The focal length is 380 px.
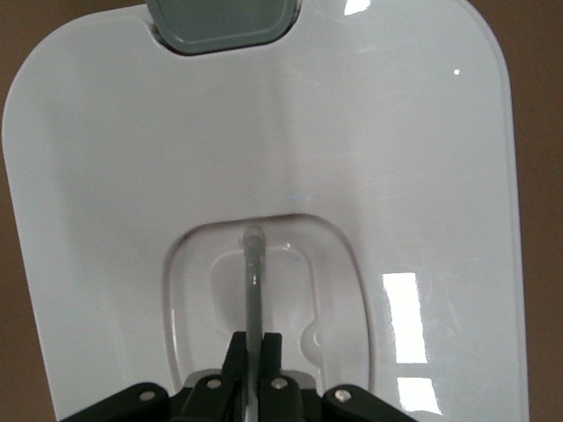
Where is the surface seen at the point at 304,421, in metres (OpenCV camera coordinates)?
(0.006, 0.053, 0.093)

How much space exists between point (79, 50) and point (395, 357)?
0.202 meters

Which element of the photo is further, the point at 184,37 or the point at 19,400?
the point at 19,400

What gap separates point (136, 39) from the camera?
16.7 cm

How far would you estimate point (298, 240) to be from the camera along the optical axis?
7.02 inches

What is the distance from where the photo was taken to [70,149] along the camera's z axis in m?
0.175

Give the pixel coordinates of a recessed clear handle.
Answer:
(254, 279)

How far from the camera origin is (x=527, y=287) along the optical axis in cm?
31.9

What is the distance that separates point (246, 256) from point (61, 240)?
89 mm

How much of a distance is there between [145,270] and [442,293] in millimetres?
139

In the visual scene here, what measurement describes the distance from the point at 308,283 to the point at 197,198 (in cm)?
6.5

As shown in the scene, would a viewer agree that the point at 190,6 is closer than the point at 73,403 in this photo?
Yes

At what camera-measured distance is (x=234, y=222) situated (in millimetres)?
178

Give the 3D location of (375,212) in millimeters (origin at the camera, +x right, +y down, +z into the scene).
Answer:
(42, 1, 172)

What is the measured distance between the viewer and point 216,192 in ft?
0.572

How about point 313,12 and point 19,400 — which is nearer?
point 313,12

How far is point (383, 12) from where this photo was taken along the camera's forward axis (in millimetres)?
161

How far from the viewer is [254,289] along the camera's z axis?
17.1 cm
